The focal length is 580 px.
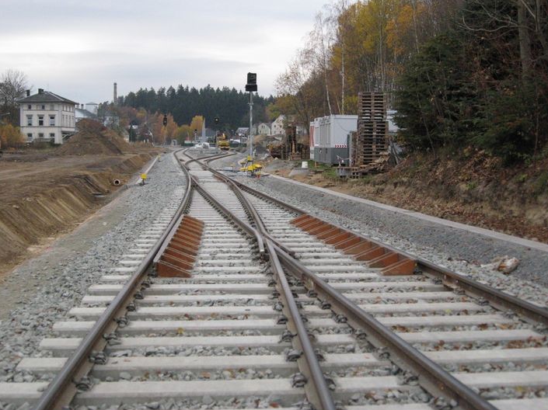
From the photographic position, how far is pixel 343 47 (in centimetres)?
4796

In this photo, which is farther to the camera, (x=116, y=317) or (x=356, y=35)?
(x=356, y=35)

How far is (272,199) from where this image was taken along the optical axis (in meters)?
19.2

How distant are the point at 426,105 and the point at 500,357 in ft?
46.1

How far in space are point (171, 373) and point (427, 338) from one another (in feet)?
8.07

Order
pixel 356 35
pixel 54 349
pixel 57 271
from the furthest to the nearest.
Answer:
pixel 356 35 → pixel 57 271 → pixel 54 349

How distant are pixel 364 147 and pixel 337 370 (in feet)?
72.9

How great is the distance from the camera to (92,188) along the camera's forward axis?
2692cm

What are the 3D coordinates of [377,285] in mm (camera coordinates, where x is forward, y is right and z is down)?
(7808, 1387, 1079)

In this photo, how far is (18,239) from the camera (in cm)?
1338

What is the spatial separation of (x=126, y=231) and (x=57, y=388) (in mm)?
9159

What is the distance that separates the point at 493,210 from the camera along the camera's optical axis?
13220mm

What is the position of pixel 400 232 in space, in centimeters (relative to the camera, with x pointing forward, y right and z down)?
(1295, 282, 61)

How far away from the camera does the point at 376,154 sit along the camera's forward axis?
26428mm

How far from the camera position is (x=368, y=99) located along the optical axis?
1037 inches

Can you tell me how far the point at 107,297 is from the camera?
23.5 ft

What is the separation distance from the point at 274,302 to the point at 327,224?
19.5 ft

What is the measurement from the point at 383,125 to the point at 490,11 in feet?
37.3

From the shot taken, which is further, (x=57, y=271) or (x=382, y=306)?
(x=57, y=271)

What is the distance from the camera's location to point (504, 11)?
15466 mm

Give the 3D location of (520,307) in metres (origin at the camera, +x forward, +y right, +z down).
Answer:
(6.41, 2.72, 1.14)

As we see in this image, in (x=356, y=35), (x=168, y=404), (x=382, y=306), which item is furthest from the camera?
(x=356, y=35)
